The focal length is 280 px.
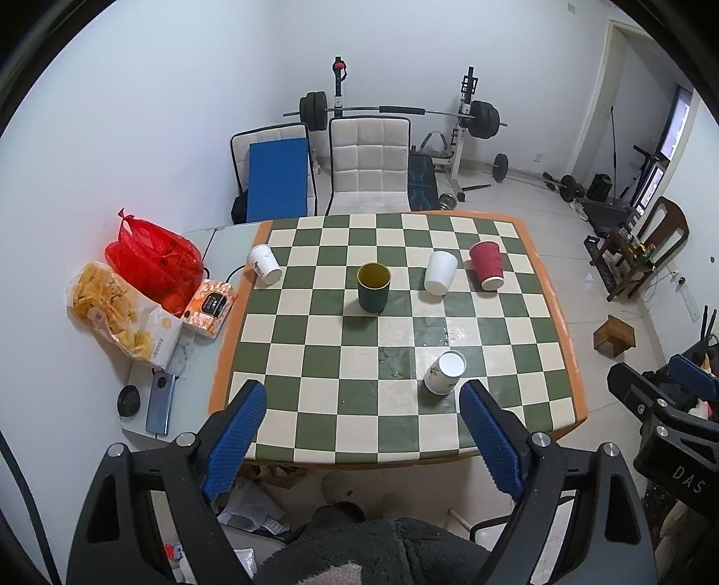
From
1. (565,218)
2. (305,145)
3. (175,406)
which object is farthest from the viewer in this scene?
(565,218)

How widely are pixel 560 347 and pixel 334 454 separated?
60.7 centimetres

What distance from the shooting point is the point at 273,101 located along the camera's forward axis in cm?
159.5

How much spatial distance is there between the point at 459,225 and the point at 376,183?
2.372 ft

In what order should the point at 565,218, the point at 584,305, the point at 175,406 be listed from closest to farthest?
1. the point at 175,406
2. the point at 584,305
3. the point at 565,218

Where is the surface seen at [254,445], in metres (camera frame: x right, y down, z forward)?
(-0.216, 0.282, 0.475)

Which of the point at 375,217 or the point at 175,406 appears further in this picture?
the point at 375,217

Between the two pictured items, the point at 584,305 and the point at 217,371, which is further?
the point at 584,305

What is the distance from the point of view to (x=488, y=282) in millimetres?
644

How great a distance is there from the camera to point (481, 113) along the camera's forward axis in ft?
5.080

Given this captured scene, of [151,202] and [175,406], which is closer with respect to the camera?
[175,406]

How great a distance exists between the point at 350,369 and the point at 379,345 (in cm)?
8.4

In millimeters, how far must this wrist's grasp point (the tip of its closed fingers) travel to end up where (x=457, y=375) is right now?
389

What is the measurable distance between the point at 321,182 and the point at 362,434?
220.0 centimetres

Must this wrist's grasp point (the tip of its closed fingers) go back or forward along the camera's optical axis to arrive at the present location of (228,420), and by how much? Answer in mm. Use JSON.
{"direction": "back", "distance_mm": 47}

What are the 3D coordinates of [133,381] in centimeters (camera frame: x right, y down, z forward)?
(-61.2, 20.4, 53.1)

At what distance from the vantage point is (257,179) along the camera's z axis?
116.5 cm

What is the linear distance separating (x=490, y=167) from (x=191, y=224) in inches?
106.85

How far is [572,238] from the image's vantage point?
190.1 centimetres

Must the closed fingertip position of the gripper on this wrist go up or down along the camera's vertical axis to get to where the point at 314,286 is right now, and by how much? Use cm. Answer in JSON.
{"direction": "up", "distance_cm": 8.3}

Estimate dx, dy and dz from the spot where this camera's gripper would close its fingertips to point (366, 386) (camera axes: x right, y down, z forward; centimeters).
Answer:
(1.1, 13.0, 41.8)

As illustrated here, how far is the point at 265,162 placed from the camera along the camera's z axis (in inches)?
45.11

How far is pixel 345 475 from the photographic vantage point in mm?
992

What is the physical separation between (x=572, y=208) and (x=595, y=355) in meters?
1.768

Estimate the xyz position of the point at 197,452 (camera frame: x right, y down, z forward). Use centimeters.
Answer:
(-5.3, 4.7, 6.8)

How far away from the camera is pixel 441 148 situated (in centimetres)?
218.8

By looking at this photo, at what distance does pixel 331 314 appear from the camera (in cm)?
64.3
